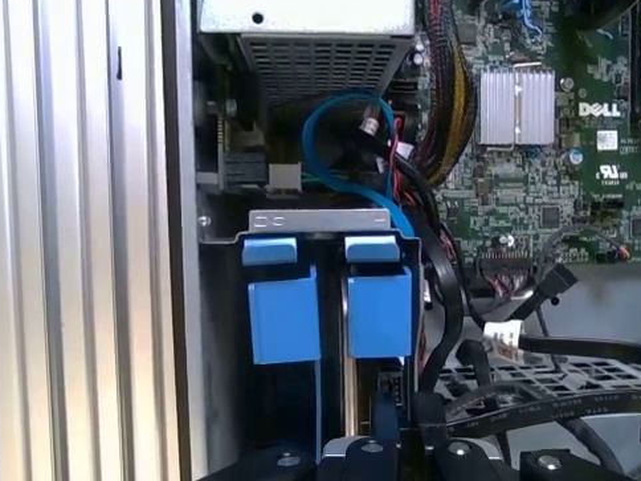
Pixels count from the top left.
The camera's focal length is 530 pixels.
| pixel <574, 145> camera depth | 0.299 meters |
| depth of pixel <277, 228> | 0.164 meters |
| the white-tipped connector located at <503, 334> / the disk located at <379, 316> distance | 0.053 meters |
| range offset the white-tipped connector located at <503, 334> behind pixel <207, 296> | 0.025 meters |
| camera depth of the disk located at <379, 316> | 0.166 meters |
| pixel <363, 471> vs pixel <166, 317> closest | Pixel <363, 471> |
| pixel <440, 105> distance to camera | 0.228 meters |
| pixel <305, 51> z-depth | 0.166 meters |
